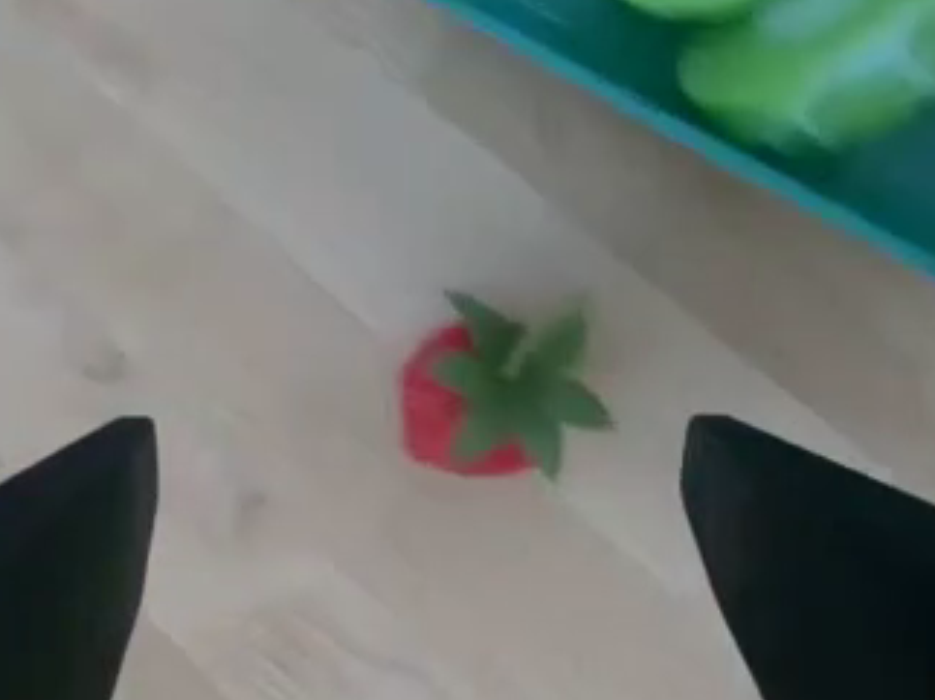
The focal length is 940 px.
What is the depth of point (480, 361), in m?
0.172
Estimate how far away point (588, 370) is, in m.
0.194
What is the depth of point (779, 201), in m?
0.180
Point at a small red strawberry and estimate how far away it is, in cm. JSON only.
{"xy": [492, 393], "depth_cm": 17.1}
